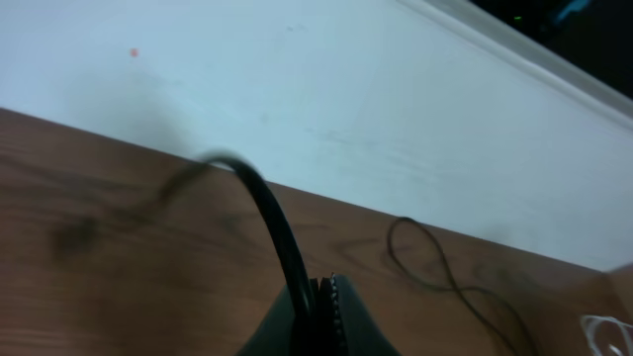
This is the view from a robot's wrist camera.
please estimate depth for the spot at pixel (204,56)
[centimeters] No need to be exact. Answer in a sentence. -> That's 39 centimeters.
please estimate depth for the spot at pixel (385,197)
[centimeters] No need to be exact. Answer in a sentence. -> That's 62 centimeters.
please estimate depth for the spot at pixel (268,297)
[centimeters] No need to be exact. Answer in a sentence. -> That's 46 centimeters.
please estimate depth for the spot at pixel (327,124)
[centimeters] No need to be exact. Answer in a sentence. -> That's 48 centimeters.
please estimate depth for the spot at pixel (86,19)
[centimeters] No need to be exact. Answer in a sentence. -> That's 36 centimeters.
